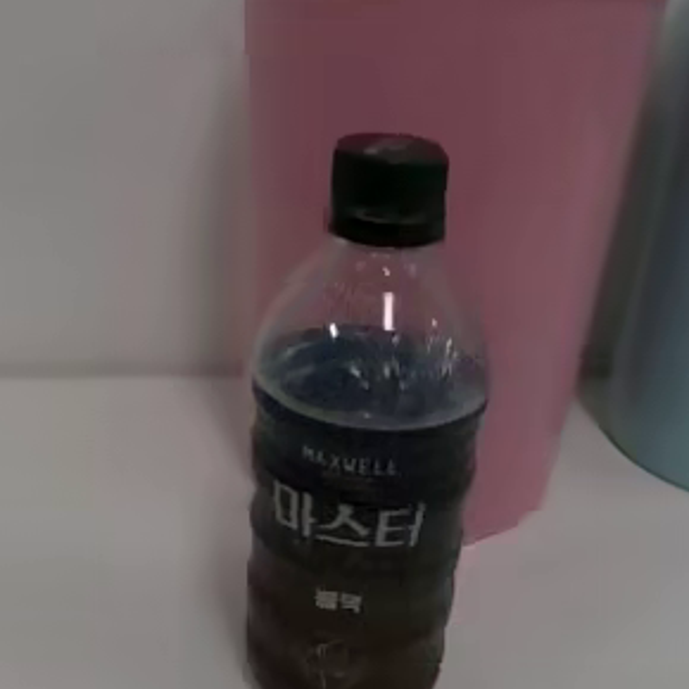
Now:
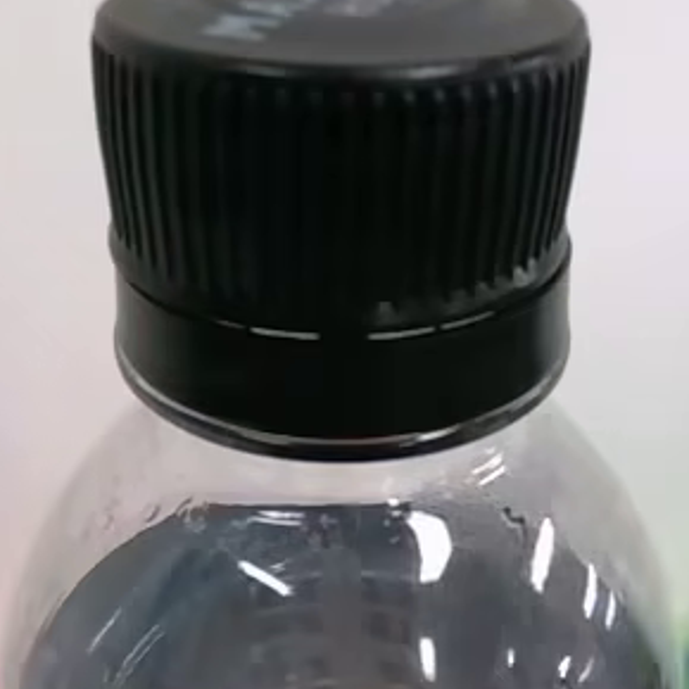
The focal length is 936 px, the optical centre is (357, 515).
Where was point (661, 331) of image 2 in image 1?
out of view
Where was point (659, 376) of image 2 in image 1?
out of view
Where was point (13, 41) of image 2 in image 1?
out of view
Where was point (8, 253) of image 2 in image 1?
out of view
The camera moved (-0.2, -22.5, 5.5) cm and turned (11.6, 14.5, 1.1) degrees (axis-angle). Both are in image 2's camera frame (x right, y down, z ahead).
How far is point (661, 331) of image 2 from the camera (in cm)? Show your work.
Same point in image 1: out of view, so can't triangulate
Estimated depth ≈ 44.7 cm
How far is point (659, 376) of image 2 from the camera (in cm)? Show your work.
Same point in image 1: out of view, so can't triangulate
Estimated depth ≈ 45.7 cm
